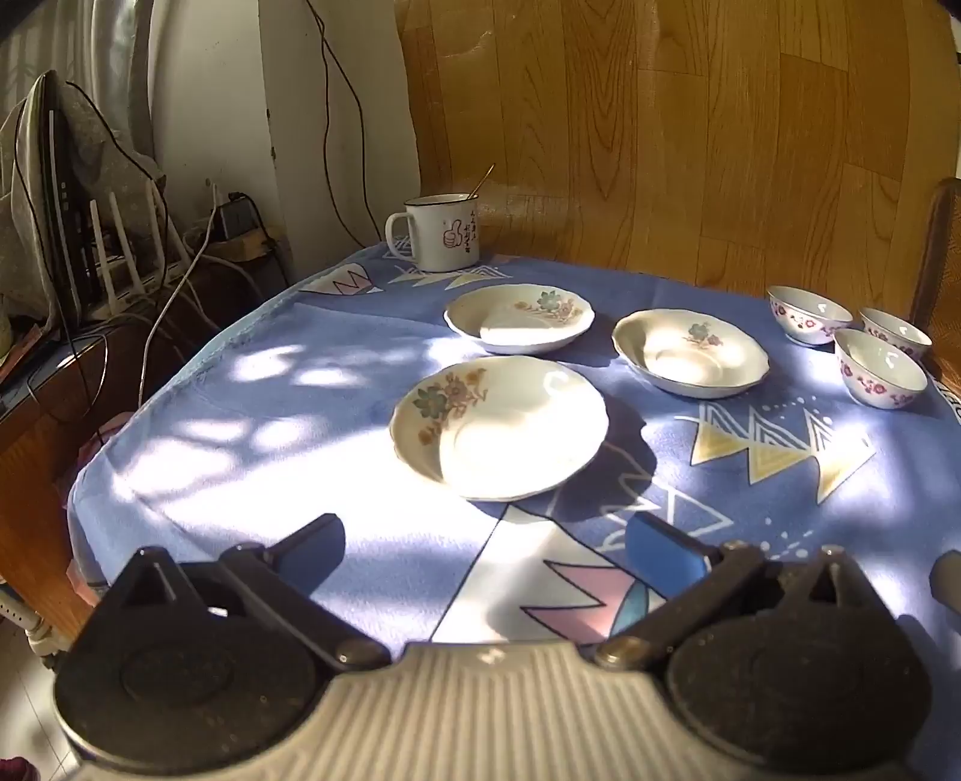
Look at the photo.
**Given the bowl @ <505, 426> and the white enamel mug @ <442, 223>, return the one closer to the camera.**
the bowl

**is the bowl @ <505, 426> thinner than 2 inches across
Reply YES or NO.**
NO

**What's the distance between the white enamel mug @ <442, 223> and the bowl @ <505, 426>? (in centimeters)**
31.8 centimeters

